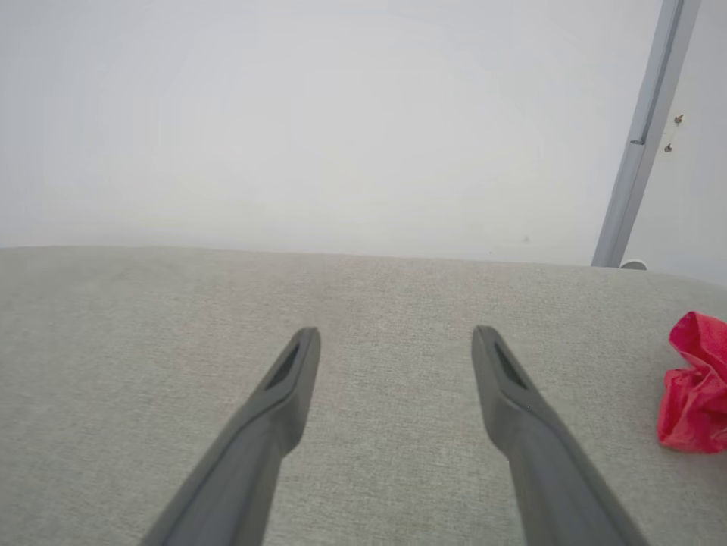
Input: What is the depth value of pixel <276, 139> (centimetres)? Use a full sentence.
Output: Along the camera's viewing axis, pixel <276, 139> is 53.2 cm out.
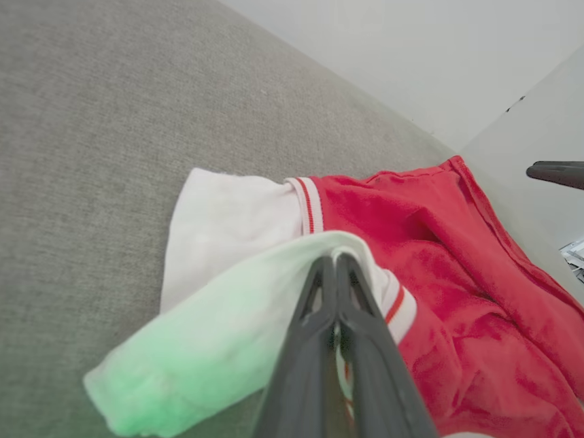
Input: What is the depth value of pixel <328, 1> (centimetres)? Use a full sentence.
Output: Along the camera's viewing axis, pixel <328, 1> is 47.7 cm out.
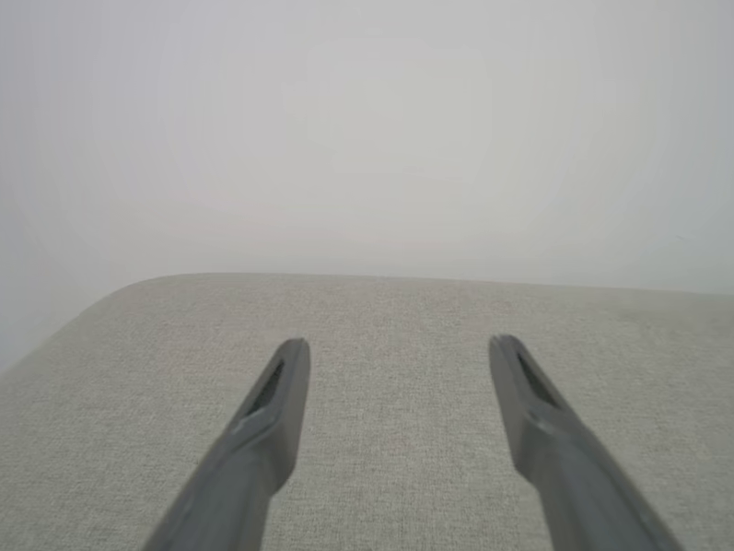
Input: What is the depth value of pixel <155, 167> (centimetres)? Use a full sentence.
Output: Along the camera's viewing axis, pixel <155, 167> is 63.3 cm out.
